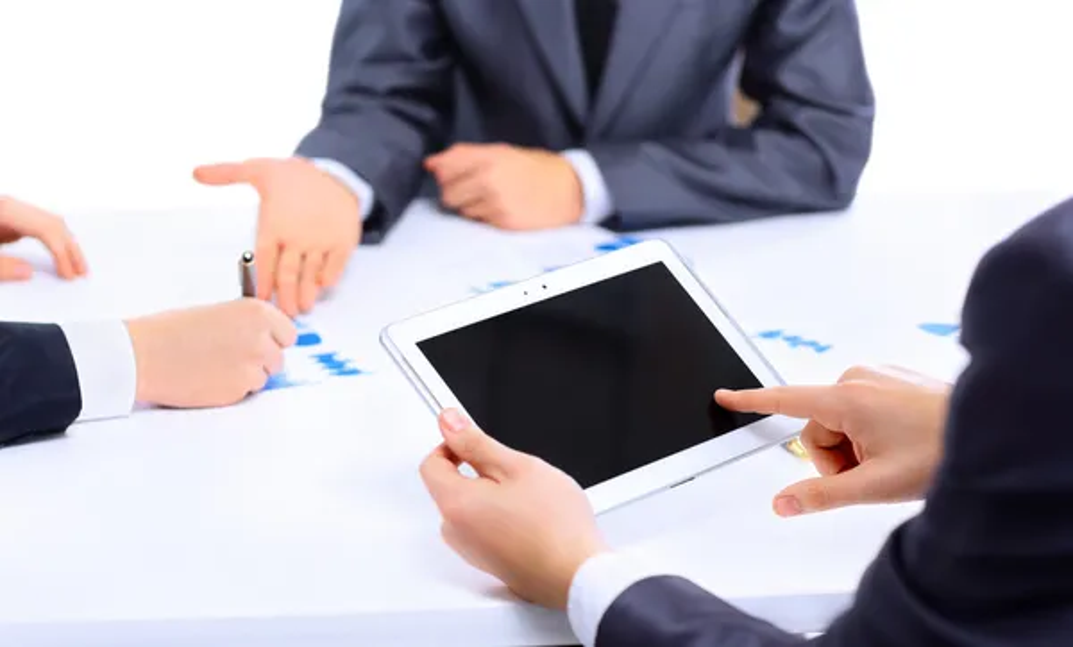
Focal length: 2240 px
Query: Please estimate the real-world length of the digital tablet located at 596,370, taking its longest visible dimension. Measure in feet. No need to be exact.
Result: 1 ft.
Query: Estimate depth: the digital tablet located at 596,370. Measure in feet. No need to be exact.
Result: 5 ft.
